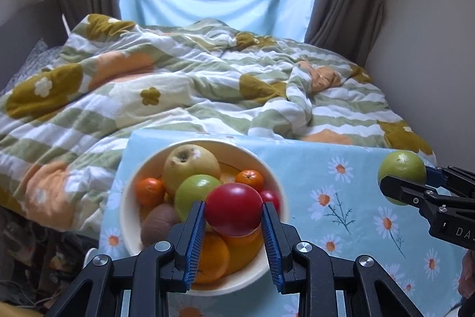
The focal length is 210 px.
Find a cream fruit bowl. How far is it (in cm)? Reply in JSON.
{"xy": [127, 211], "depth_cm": 21.9}
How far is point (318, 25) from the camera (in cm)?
112.8
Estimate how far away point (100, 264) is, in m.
0.062
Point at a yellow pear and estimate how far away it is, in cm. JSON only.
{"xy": [189, 164], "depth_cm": 22.4}
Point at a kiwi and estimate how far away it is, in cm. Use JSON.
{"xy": [158, 228], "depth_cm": 20.0}
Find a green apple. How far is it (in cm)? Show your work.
Pixel: (194, 191)
Edges: (175, 208), (210, 175)
Size in the image = sqrt((210 - 175)**2 + (208 - 175)**2) = 48 px
Physical size ~ 4.5 cm
Depth = focal length * physical size / size in the image = 210 * 4.5 / 48 = 19.7 cm
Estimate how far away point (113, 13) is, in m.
0.955
